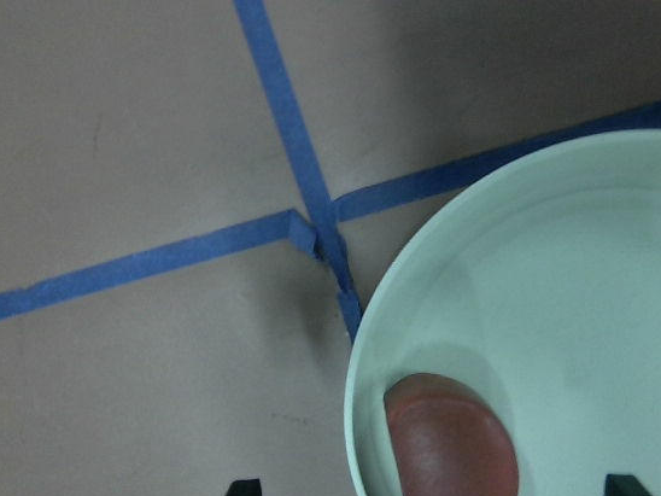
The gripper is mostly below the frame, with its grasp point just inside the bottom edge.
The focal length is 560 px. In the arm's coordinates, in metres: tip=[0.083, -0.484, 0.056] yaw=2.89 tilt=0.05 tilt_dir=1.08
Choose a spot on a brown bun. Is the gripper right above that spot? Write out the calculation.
Brown bun: at (454, 465)
Going straight down, the gripper lands at: (425, 460)
Error right in the image ~ 0.010 m
Error up in the image ~ -0.003 m
Image right, in the arm's axes = (cos(yaw), sin(yaw)) = (cos(2.89), sin(2.89)) = (-0.969, 0.249)
Image up, in the arm's axes = (-sin(yaw), cos(yaw)) = (-0.249, -0.969)
Move = error right * image right + error up * image up = 0.010 * (-0.969, 0.249) + (-0.003) * (-0.249, -0.969) = (-0.009, 0.005) m
Goal = tip + move = (0.083, -0.484) + (-0.009, 0.005) = (0.074, -0.479) m
Length of the move = sqrt((-0.009)**2 + 0.005**2) = 0.010 m
Lined up (within 0.02 m)? 0.010 < 0.02, so yes
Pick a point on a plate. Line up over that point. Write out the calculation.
Plate: at (624, 276)
Going straight down, the gripper lands at: (425, 460)
Error right in the image ~ 0.076 m
Error up in the image ~ 0.054 m
Image right, in the arm's axes = (cos(yaw), sin(yaw)) = (cos(2.89), sin(2.89)) = (-0.969, 0.249)
Image up, in the arm's axes = (-sin(yaw), cos(yaw)) = (-0.249, -0.969)
Move = error right * image right + error up * image up = 0.076 * (-0.969, 0.249) + 0.054 * (-0.249, -0.969) = (-0.087, -0.033) m
Goal = tip + move = (0.083, -0.484) + (-0.087, -0.033) = (-0.004, -0.517) m
Length of the move = sqrt((-0.087)**2 + (-0.033)**2) = 0.093 m
Lined up before moving (within 0.02 m)? 0.093 >= 0.02, so no
